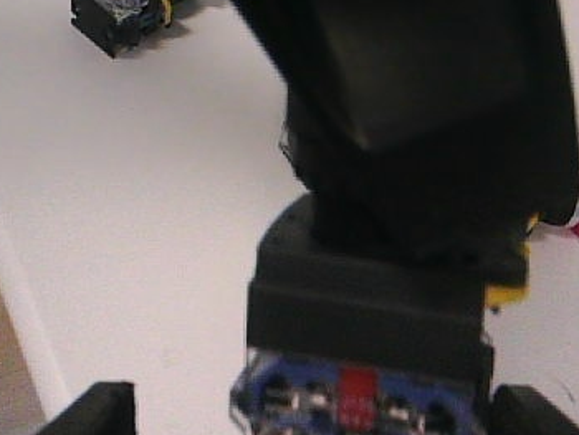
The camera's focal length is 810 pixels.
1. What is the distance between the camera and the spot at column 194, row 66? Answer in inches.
Its depth is about 18.1 inches.
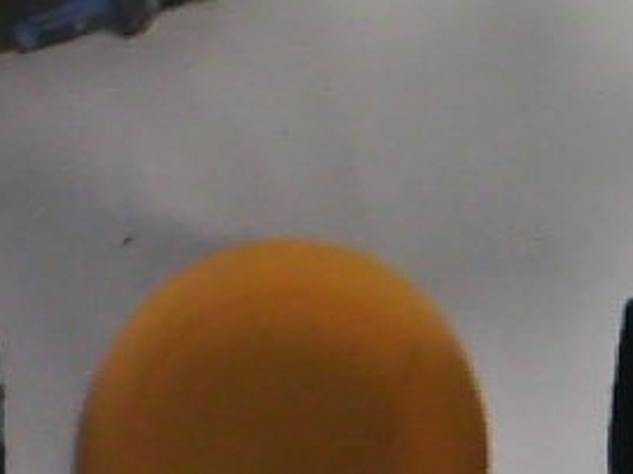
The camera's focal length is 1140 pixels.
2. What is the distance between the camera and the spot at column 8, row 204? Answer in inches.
Its depth is about 7.3 inches.
